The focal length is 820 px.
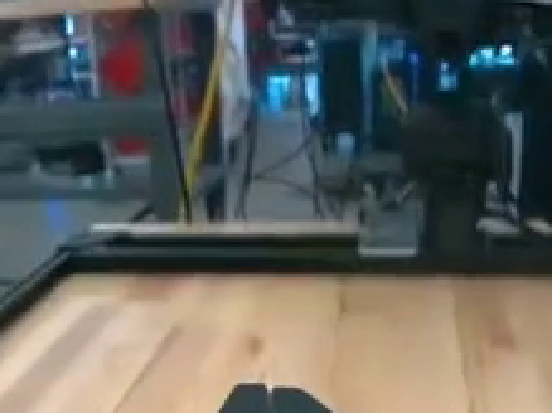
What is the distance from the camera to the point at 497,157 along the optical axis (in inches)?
28.35

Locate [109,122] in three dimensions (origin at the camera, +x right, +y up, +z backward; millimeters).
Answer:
(-453, 225, -2204)

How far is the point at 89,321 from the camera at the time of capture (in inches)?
26.51

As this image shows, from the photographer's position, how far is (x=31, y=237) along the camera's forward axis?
2982mm

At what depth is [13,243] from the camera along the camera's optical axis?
115.20 inches

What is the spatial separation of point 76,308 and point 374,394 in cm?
29.5

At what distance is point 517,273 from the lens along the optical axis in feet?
2.416

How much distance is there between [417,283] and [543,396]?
222 millimetres

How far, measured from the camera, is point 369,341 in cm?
61.4

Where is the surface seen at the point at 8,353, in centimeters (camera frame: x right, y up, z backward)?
(-20.7, -11.4, -60.9)

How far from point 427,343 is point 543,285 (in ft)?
0.532

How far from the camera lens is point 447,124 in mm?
714

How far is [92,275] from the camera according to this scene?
2.577 ft

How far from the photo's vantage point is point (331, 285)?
0.735 metres

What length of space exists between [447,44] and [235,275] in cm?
27.8

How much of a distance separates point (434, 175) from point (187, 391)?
309mm

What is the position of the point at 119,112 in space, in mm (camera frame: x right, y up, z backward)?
(-421, 249, -2185)
